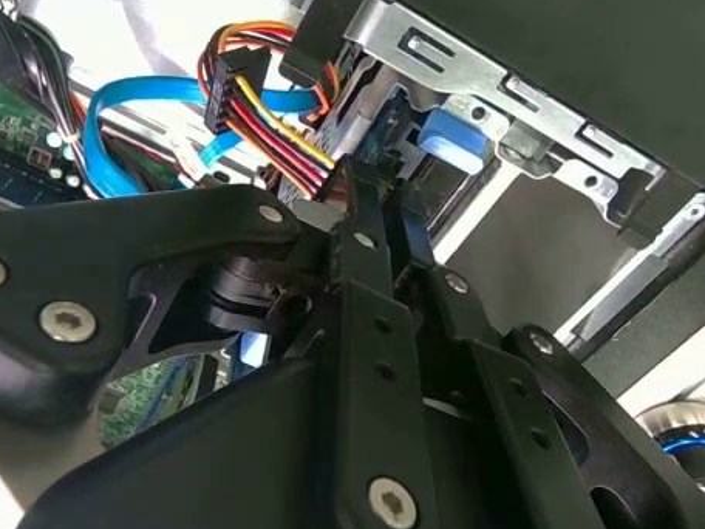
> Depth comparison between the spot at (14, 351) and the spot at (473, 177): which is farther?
The spot at (473, 177)
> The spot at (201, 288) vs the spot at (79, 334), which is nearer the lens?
The spot at (79, 334)
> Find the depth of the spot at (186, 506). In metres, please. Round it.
0.06 meters
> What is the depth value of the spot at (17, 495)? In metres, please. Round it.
0.06 meters
